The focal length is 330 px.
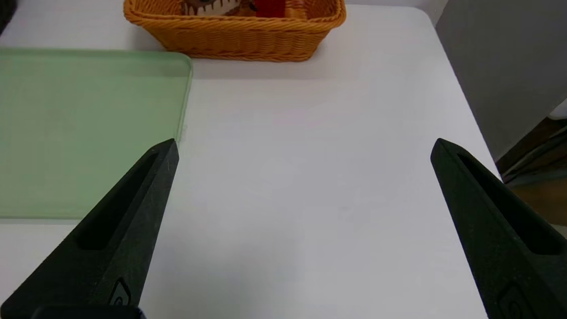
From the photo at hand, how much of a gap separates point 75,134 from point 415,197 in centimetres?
41.9

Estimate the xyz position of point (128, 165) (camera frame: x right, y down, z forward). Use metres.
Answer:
(-0.183, 0.007, 0.383)

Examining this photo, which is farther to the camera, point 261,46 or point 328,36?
point 328,36

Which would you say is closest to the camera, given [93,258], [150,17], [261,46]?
[93,258]

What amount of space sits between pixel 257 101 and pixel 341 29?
0.221m

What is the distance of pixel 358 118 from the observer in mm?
450

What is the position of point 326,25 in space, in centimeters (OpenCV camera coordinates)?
(5.4, -16.9, 42.1)

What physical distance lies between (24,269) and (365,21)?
59.2cm

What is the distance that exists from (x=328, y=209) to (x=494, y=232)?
0.292m

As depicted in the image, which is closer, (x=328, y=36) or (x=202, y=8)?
(x=202, y=8)

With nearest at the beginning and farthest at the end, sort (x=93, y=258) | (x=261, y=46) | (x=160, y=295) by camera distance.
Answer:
(x=93, y=258), (x=160, y=295), (x=261, y=46)

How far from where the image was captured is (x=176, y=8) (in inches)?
21.24

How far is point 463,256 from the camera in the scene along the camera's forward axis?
13.81 inches

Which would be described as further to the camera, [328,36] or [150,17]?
[328,36]

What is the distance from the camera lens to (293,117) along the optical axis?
0.444m

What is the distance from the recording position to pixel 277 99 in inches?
18.11

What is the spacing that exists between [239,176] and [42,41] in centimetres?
38.9

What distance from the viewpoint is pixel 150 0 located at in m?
0.472

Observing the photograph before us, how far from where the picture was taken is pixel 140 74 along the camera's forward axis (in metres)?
0.465

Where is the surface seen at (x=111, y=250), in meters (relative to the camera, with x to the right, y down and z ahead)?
(-0.038, 0.020, 0.071)

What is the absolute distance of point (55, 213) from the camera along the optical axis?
34.3 cm

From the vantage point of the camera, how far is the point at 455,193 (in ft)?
0.341

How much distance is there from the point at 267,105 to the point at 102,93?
225 mm
